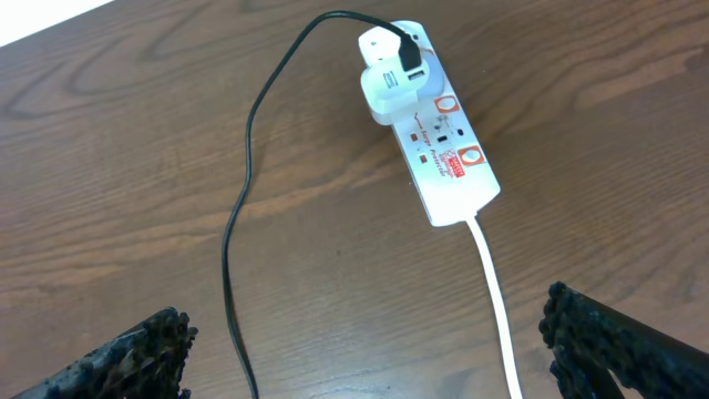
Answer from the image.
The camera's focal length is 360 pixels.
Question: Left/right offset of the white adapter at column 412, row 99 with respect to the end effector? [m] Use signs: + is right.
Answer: +0.050

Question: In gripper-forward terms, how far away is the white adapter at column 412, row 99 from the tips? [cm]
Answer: 24.1

